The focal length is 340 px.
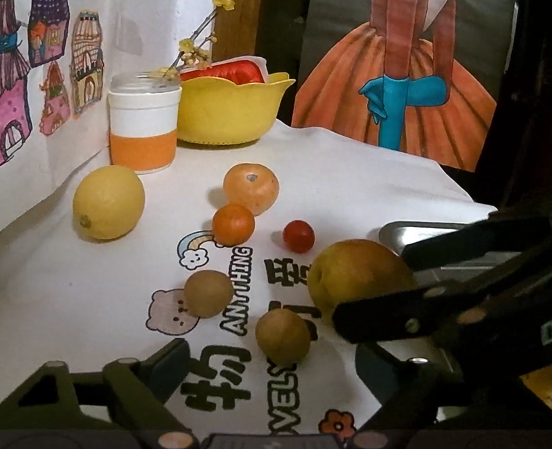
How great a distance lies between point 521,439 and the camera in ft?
0.141

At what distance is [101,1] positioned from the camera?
24.5 centimetres

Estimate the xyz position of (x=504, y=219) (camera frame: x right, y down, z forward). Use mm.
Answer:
(123, -6, 150)

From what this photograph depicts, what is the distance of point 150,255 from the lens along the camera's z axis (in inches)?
8.91

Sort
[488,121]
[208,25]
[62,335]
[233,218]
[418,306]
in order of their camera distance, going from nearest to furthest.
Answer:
[418,306], [62,335], [233,218], [208,25], [488,121]

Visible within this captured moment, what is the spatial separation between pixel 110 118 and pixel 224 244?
226 mm

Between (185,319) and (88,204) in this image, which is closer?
(185,319)

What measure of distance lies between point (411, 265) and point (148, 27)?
453mm

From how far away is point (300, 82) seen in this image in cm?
77.3

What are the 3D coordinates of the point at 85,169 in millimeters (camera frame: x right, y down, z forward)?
(-194, -62, 298)

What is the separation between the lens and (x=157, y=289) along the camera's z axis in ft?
0.647

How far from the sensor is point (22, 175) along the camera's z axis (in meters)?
0.180

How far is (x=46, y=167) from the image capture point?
20.7 cm

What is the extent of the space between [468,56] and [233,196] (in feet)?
2.804

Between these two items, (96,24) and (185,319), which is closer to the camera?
(185,319)

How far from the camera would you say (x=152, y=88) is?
311 mm

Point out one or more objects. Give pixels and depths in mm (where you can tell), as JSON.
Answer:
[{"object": "yellow-orange fruit", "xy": [551, 390]}, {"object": "small brown fruit", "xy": [282, 336], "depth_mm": 154}]

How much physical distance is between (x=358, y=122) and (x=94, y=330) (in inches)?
31.99
